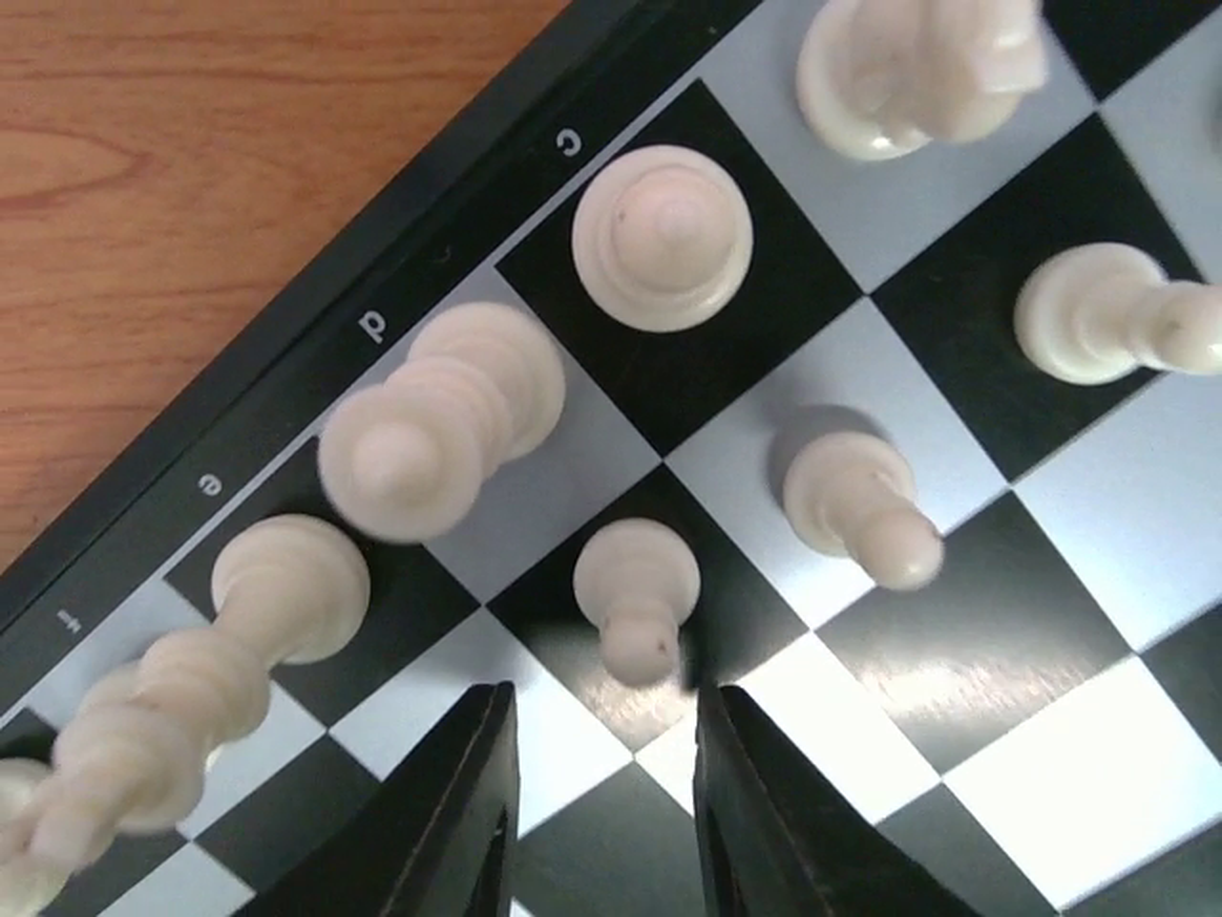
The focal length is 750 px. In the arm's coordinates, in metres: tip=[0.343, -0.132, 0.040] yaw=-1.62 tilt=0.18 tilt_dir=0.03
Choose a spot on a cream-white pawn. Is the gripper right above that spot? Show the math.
Cream-white pawn: at (1100, 314)
Going straight down, the gripper lands at: (610, 692)
Gap right in the picture ≈ 0.052 m
Gap up in the picture ≈ 0.053 m
Picture right, in the arm's axes = (cos(yaw), sin(yaw)) = (cos(-1.62), sin(-1.62)) = (-0.049, -0.999)
Picture up, in the arm's axes = (-sin(yaw), cos(yaw)) = (0.999, -0.049)
Move = gap right × picture right + gap up × picture up = 0.052 × (-0.049, -0.999) + 0.053 × (0.999, -0.049) = (0.050, -0.055) m
Target = tip + move = (0.343, -0.132) + (0.050, -0.055) = (0.393, -0.187) m
Length of the move = √(0.050² + (-0.055)²) = 0.074 m
Lined up (within 0.02 m)? 0.074 ≥ 0.02, so no
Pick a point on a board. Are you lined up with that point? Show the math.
Board: at (1016, 715)
Going straight down, the gripper lands at: (610, 692)
Gap right in the picture ≈ 0.057 m
Gap up in the picture ≈ -0.003 m
Picture right, in the arm's axes = (cos(yaw), sin(yaw)) = (cos(-1.62), sin(-1.62)) = (-0.049, -0.999)
Picture up, in the arm's axes = (-sin(yaw), cos(yaw)) = (0.999, -0.049)
Move = gap right × picture right + gap up × picture up = 0.057 × (-0.049, -0.999) + (-0.003) × (0.999, -0.049) = (-0.006, -0.057) m
Target = tip + move = (0.343, -0.132) + (-0.006, -0.057) = (0.337, -0.189) m
Length of the move = √((-0.006)² + (-0.057)²) = 0.057 m
Lined up (within 0.02 m)? 0.057 ≥ 0.02, so no
